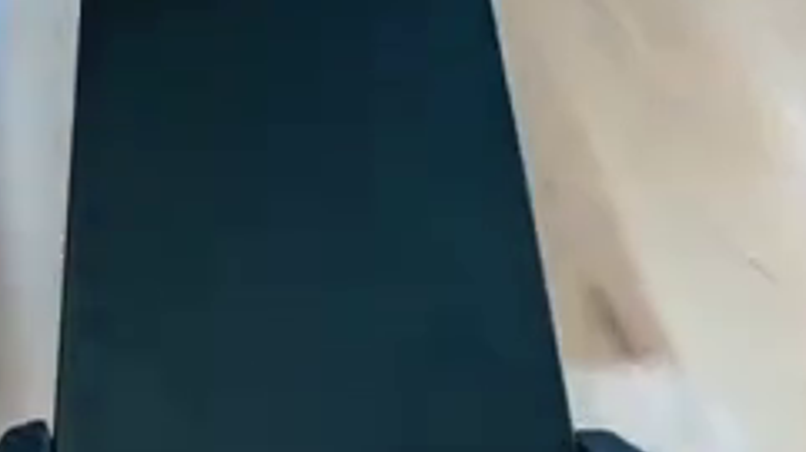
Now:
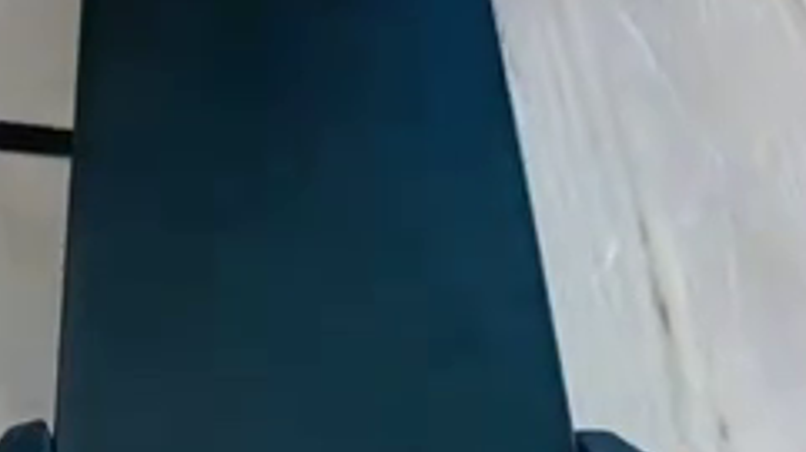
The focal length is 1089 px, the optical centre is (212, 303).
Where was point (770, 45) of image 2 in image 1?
hidden
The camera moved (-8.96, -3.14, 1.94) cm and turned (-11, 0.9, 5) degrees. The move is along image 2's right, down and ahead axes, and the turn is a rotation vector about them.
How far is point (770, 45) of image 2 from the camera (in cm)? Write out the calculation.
Same point in image 1: hidden, so can't triangulate
Depth by eye ≈ 21.6 cm
